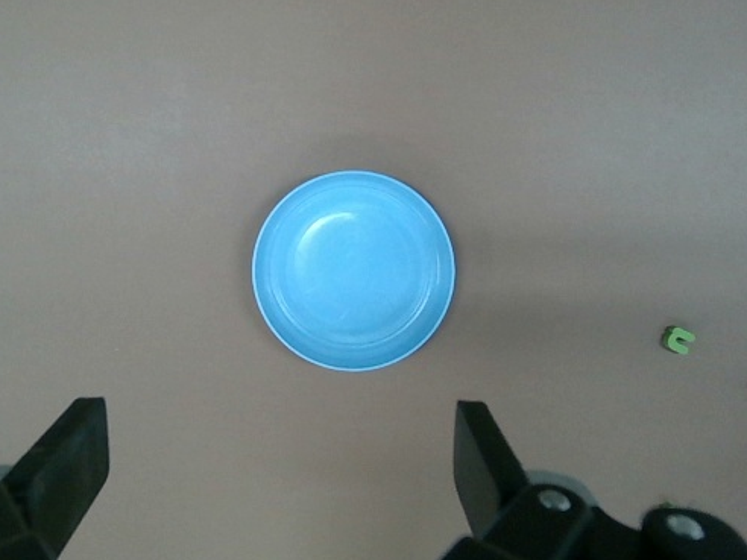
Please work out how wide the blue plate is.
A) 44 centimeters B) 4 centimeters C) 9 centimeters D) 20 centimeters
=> D
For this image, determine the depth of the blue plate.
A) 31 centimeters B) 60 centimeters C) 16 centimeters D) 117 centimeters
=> B
